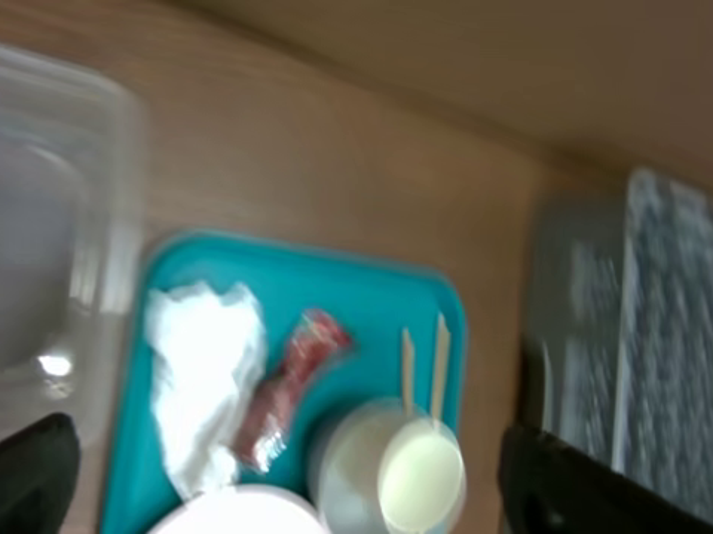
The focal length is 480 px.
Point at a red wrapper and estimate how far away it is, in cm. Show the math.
Location: (321, 338)
Edge pixels: (243, 461), (333, 320)
Size in pixels = sqrt((333 - 243)**2 + (461 - 320)**2) = 167 px
Physical size ~ 13.3 cm
Distance = focal length * physical size / size in pixels = 480 * 13.3 / 167 = 38.2 cm
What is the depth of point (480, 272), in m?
0.498
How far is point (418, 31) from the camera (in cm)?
36.1
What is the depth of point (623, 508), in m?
0.062
